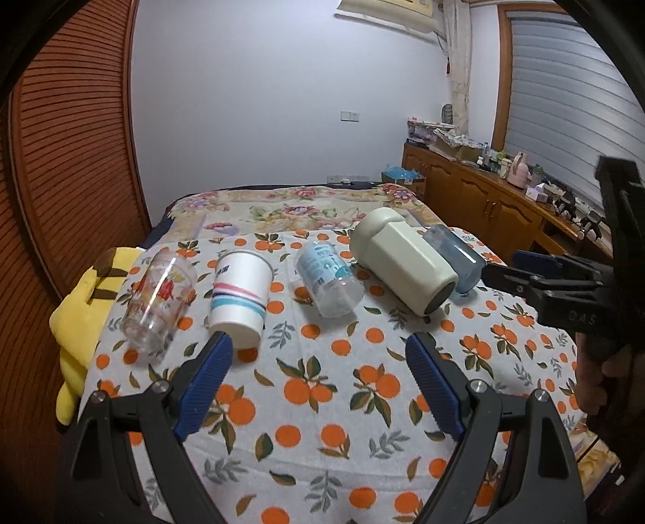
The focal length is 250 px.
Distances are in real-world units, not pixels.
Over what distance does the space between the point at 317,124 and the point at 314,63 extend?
1.861ft

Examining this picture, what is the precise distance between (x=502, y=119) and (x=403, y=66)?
1.014 m

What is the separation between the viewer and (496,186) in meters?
1.210

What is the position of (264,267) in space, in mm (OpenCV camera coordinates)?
(-60, 0, 260)

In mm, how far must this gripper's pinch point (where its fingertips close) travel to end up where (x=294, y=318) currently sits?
149

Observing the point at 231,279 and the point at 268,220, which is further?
the point at 268,220

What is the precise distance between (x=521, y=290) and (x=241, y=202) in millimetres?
1227

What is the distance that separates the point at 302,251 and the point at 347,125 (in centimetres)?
206.4

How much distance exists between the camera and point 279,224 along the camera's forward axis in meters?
1.019

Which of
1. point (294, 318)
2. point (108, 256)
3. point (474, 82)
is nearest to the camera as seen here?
point (294, 318)

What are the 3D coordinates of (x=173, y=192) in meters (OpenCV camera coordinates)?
(-1.324, -0.681, 1.871)

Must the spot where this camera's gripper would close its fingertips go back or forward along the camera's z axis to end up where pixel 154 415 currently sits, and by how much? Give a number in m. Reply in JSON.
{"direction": "back", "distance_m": 0.077}

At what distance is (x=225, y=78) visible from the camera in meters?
1.422

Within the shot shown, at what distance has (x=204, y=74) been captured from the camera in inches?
52.73

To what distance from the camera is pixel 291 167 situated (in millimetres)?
2061

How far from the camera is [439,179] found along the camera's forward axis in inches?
68.60

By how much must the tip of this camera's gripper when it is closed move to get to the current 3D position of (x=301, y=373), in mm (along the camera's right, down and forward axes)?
(-17, 65, 88)

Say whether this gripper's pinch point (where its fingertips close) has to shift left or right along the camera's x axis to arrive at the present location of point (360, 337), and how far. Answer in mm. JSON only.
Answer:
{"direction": "right", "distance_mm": 44}

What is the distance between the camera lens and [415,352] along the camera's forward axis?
0.333ft

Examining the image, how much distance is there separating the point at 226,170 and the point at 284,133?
22.87 inches

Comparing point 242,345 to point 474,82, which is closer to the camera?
point 242,345

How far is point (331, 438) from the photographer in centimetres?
16.8

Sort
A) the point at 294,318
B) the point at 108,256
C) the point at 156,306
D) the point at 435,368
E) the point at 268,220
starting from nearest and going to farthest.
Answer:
1. the point at 435,368
2. the point at 156,306
3. the point at 294,318
4. the point at 108,256
5. the point at 268,220

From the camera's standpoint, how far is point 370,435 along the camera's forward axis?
0.558 feet

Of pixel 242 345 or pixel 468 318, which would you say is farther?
pixel 468 318

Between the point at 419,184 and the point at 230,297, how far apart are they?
202.9 centimetres

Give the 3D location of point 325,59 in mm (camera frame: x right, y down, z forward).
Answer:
(47, -1720, 1500)
